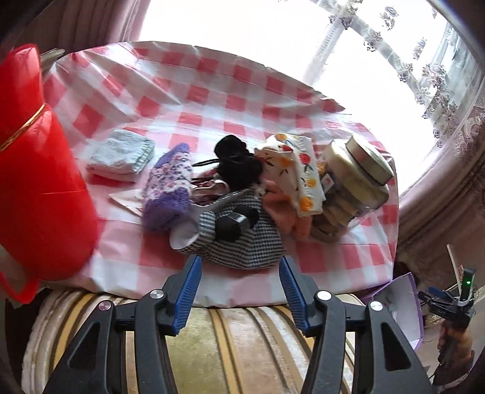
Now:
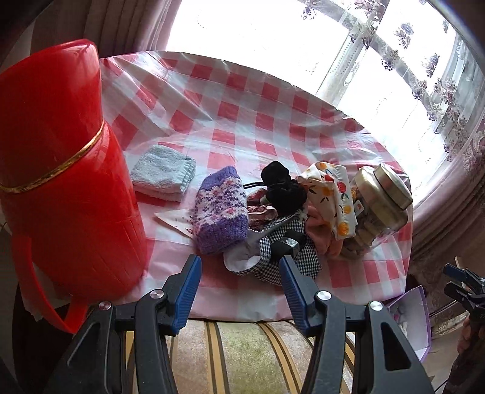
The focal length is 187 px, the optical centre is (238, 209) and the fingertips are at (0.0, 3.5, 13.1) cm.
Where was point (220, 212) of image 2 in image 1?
[163, 187]
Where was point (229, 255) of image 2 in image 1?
[175, 232]
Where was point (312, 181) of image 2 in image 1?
[268, 153]
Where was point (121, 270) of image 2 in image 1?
[69, 249]
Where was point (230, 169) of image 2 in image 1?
[181, 146]
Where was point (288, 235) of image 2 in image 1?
[237, 209]
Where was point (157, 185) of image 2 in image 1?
[112, 167]
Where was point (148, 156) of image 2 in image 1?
[109, 140]
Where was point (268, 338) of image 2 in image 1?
[212, 325]
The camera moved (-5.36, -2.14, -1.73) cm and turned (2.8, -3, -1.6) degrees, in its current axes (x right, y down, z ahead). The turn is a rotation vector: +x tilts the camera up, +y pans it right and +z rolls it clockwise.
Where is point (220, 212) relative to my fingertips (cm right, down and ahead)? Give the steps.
In image 1: (163, 187)
Lens distortion: too large to triangulate
Depth ~ 22.8 cm
Right of the camera = (x - centre x) * depth / focal length = (220 - 238) * 22.8 / 187 = -2.2 cm
Down from the camera = (y - centre y) * depth / focal length = (212 - 209) * 22.8 / 187 = 0.4 cm
From the fingertips = (right, down, depth) - fingertips = (-2.2, 0.4, 22.8) - (0.0, 3.5, 13.1) = (-2.2, -3.1, 9.7) cm
Between the fingers? no
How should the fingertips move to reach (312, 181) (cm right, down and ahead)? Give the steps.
In image 1: (268, 153)
Lens distortion: too large to triangulate
Depth ~ 25.3 cm
Right of the camera ~ 10.7 cm
Down from the camera ~ -3.9 cm
From the fingertips = (right, down, depth) - fingertips = (10.7, -3.9, 25.3) - (0.0, 3.5, 13.1) = (10.7, -7.4, 12.2) cm
Between the fingers? no
